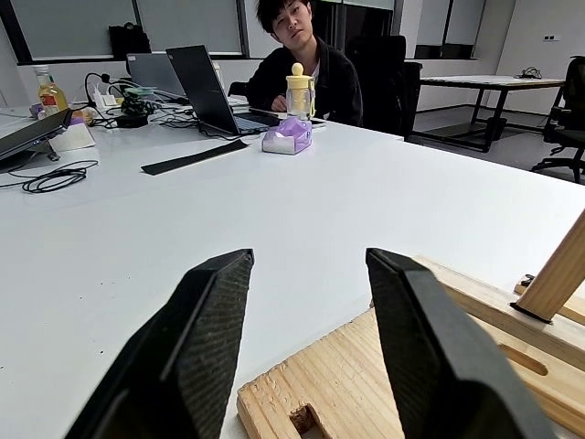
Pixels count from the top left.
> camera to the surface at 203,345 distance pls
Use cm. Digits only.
6
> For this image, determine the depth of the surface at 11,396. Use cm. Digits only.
19
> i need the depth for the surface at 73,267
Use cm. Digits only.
31
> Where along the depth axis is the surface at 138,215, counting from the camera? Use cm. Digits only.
42
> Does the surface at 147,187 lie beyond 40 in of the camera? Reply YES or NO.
NO
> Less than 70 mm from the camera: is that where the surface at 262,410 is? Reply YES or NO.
NO
